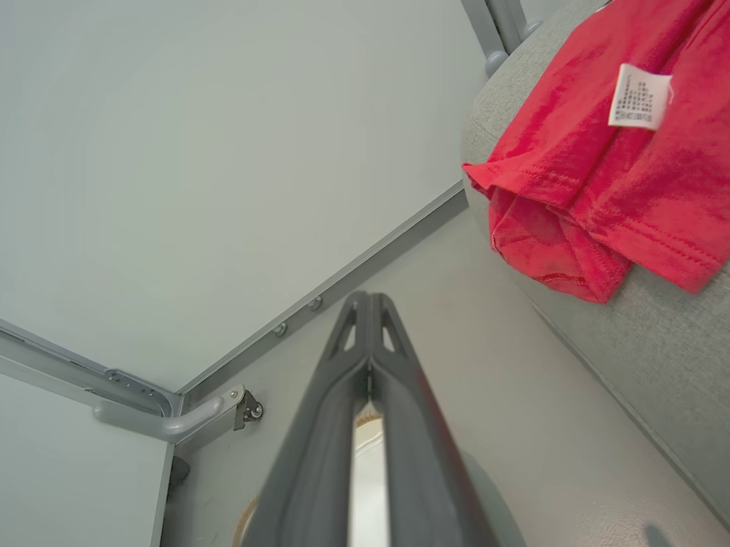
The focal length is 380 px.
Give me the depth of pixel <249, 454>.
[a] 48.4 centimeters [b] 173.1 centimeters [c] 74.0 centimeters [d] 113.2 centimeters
c
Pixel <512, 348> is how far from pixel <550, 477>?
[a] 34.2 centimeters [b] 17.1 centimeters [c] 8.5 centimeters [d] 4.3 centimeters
b
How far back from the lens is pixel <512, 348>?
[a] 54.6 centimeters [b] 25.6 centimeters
a
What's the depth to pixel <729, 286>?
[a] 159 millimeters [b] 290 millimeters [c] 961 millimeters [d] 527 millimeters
a
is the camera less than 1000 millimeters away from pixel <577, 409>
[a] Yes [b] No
a
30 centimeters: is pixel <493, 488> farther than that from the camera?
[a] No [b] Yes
b
